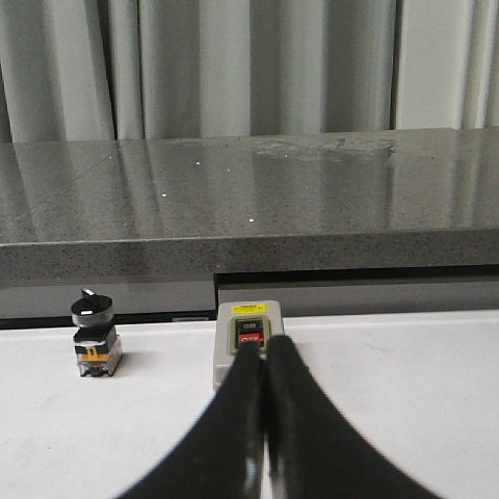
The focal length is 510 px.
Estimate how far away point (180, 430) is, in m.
0.39
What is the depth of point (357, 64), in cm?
110.0
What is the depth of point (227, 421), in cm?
7.9
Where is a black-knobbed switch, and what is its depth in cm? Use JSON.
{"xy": [95, 334], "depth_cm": 44.2}
